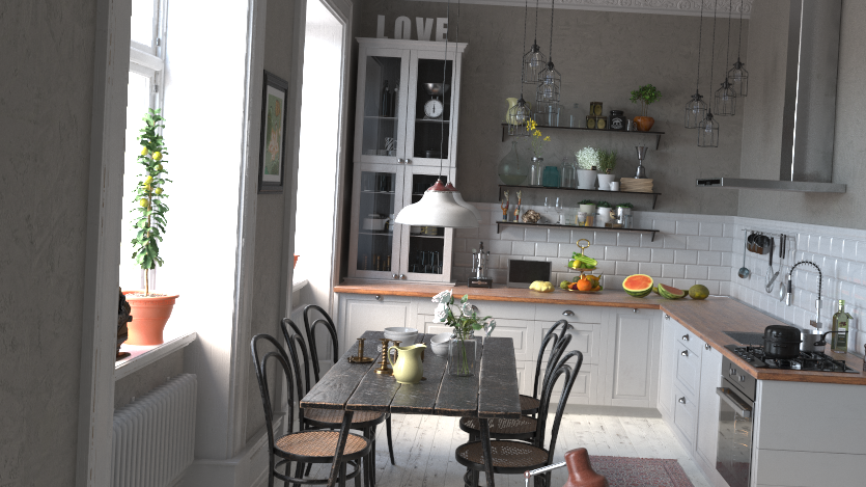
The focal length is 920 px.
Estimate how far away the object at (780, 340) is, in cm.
446.6
